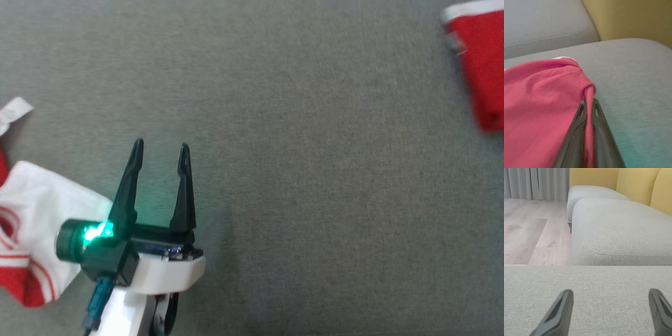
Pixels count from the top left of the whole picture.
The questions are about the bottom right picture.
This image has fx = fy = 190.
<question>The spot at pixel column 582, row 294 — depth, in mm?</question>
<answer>about 256 mm</answer>
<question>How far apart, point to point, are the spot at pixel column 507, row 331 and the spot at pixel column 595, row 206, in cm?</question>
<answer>about 96.1 cm</answer>
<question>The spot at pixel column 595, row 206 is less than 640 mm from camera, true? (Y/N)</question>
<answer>N</answer>
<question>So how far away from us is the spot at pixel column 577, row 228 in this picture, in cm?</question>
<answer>about 83.9 cm</answer>
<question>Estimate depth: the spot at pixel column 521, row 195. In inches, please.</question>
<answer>about 134.7 in</answer>
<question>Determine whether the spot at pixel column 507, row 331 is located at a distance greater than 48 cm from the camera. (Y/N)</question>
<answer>N</answer>
